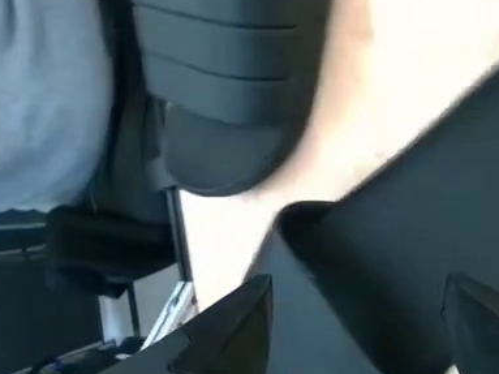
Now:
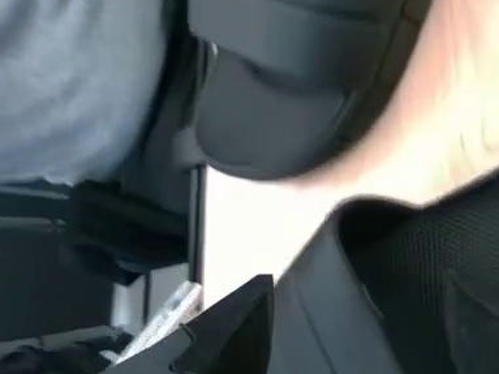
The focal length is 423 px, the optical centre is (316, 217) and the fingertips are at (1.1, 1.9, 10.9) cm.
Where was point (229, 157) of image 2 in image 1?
[196, 182]
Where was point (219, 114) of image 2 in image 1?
[183, 150]
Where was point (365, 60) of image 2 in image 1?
[281, 105]
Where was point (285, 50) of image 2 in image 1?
[223, 105]
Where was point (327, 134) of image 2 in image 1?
[266, 158]
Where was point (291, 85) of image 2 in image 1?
[232, 126]
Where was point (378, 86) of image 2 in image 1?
[295, 119]
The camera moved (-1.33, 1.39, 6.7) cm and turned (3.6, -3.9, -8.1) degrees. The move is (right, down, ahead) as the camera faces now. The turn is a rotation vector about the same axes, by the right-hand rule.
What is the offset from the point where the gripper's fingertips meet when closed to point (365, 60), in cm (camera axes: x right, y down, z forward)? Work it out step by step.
In image 1: (281, 105)
Lens distortion: small
Without the rotation = (281, 105) rotated by (-3.6, 3.9, 8.1) degrees = (324, 131)
Parallax in y = 131 - 60 = 71 px
Pixels from centre = 131 - 217 = -86 px
Depth = (focal length * move down - pixels from centre * move ahead) / parallax = (423 * 1.39 - (-86) * 6.7) / 71 = (587.97 - (-576.2)) / 71 = 1164.17 / 71 = 16.4 cm
Right of the camera = (x - centre x) * depth / focal length = (365 - 316) * 16.4 / 423 = 1.9 cm
Down from the camera = (y - centre y) * depth / focal length = (60 - 217) * 16.4 / 423 = -6.1 cm
From the fingertips = (right, down, depth) - fingertips = (1.9, -6.1, 16.4) - (1.1, 1.9, 10.9) = (0.8, -8.0, 5.5) cm
Between the fingers? no
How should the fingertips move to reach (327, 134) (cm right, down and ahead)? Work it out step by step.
In image 1: (266, 158)
Lens distortion: small
Without the rotation = (266, 158) rotated by (-3.6, 3.9, 8.1) degrees = (302, 181)
Parallax in y = 181 - 134 = 47 px
Pixels from centre = 181 - 217 = -36 px
Depth = (focal length * move down - pixels from centre * move ahead) / parallax = (423 * 1.39 - (-36) * 6.7) / 47 = (587.97 - (-241.2)) / 47 = 829.17 / 47 = 17.6 cm
Right of the camera = (x - centre x) * depth / focal length = (327 - 316) * 17.6 / 423 = 0.5 cm
Down from the camera = (y - centre y) * depth / focal length = (134 - 217) * 17.6 / 423 = -3.5 cm
From the fingertips = (right, down, depth) - fingertips = (0.5, -3.5, 17.6) - (1.1, 1.9, 10.9) = (-0.6, -5.4, 6.7) cm
Between the fingers? no
